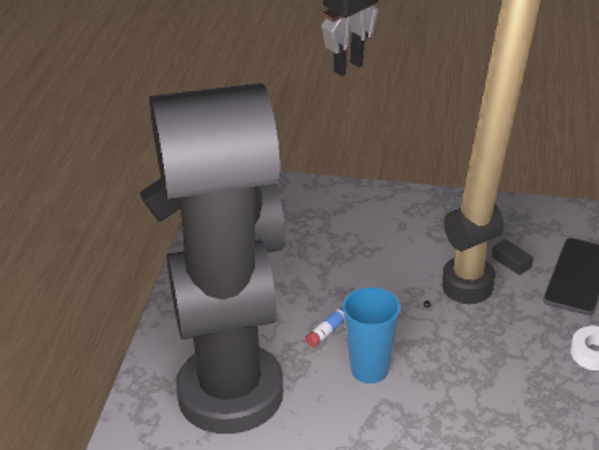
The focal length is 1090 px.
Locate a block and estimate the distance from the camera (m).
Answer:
(512,257), 1.530 m

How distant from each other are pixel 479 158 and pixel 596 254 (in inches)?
12.72

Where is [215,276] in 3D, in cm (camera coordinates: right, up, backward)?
(-8.8, -5.5, -117.9)

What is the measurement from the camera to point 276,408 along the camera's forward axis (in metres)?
1.337

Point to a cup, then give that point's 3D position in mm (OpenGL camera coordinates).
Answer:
(370, 338), at (86, -137, -1317)

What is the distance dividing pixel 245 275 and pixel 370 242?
1.415 ft

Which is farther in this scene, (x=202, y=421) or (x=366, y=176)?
(x=366, y=176)

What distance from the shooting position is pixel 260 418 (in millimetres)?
1317

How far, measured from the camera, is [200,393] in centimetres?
132.6

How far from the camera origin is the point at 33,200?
2.735 meters

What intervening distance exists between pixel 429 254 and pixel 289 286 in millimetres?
210

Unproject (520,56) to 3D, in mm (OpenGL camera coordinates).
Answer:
(249, 192, -1225)

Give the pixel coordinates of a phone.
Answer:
(578,276)

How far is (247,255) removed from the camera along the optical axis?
1175mm

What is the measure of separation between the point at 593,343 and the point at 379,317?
296mm

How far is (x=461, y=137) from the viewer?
2.926m

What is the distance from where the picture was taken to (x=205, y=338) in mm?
1262

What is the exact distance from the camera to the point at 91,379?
2261 mm

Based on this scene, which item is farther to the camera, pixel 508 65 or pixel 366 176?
pixel 366 176
